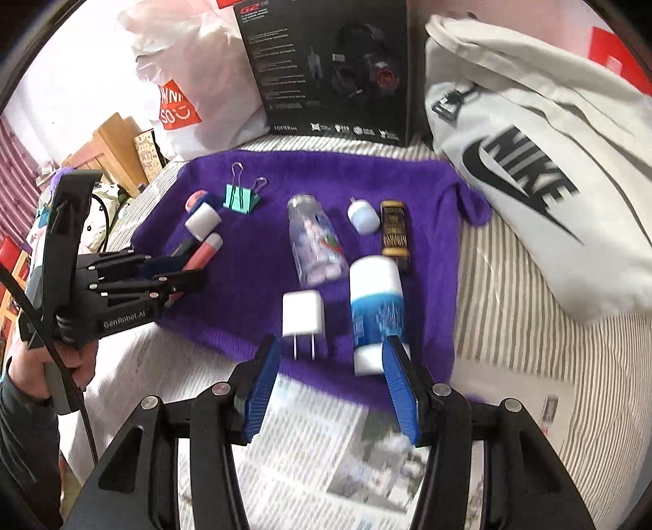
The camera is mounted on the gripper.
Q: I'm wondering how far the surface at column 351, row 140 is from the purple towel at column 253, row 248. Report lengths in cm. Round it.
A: 21 centimeters
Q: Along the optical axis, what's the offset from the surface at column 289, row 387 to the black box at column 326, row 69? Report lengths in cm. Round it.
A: 5 centimeters
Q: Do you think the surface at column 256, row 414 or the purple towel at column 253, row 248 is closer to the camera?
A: the surface at column 256, row 414
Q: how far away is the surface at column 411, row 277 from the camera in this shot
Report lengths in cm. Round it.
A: 19 centimeters
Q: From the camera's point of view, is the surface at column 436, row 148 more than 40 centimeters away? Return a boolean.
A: false
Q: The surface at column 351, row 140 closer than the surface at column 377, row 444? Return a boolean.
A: false
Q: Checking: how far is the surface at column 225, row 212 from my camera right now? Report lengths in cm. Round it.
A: 27 centimeters
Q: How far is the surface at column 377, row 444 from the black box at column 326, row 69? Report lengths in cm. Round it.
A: 38 centimeters
